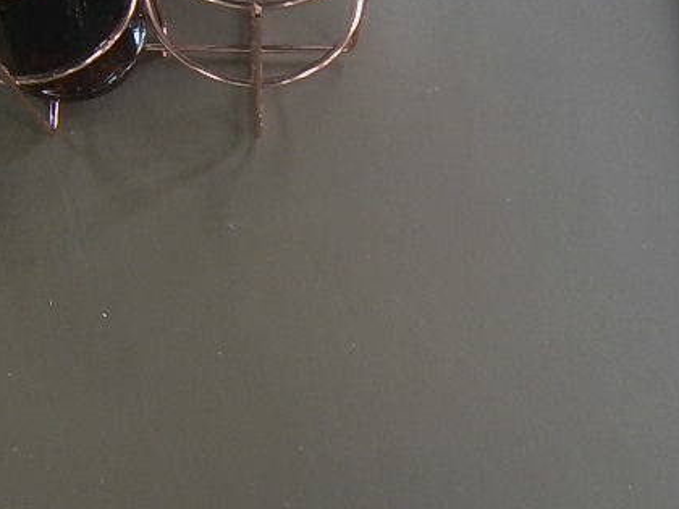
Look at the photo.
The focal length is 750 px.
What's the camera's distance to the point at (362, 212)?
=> 34.6 cm
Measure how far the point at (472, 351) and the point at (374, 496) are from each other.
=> 7.6 cm
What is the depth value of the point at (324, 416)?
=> 32.6 cm
